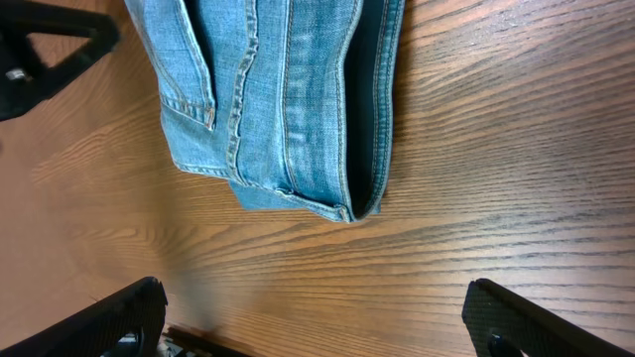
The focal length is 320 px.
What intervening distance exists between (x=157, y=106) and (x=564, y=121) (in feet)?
1.201

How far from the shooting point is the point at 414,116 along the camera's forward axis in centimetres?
20.1

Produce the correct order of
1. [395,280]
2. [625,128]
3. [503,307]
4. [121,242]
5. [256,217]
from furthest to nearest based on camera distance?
[121,242] → [256,217] → [395,280] → [625,128] → [503,307]

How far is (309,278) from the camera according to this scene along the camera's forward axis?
31.6 cm

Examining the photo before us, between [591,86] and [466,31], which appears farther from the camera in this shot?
[466,31]

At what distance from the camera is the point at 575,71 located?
0.492ft

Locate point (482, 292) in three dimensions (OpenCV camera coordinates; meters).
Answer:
(0.045, 0.031, 0.086)

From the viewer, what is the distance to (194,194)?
38.3 centimetres

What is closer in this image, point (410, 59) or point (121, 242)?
point (410, 59)

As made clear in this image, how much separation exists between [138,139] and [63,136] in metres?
0.266

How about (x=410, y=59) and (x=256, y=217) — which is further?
(x=256, y=217)

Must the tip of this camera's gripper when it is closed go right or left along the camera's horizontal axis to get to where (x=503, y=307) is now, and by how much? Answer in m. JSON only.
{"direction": "right", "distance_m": 0.045}

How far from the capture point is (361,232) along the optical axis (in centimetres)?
25.9

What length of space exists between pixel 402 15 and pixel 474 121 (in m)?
0.072

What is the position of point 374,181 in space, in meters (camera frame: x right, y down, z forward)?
(0.038, 0.003, 0.206)

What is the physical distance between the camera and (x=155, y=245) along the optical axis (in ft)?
1.660

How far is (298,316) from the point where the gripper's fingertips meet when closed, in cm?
28.3

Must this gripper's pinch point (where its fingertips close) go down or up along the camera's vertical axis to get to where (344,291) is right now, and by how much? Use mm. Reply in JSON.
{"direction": "down", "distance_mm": 69}

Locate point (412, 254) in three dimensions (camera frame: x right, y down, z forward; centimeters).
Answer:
(7.3, 5.7, 23.9)

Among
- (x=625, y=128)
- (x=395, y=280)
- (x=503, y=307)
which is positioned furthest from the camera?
(x=395, y=280)

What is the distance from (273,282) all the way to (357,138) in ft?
0.718

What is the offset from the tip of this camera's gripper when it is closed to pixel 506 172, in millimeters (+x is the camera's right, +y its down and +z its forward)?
(109, -38, 87)

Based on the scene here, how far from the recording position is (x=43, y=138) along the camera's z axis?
2.080 feet

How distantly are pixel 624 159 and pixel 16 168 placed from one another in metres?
1.085

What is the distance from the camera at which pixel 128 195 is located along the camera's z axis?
0.495m

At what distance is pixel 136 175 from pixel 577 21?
0.488 m

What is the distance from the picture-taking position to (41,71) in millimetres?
184
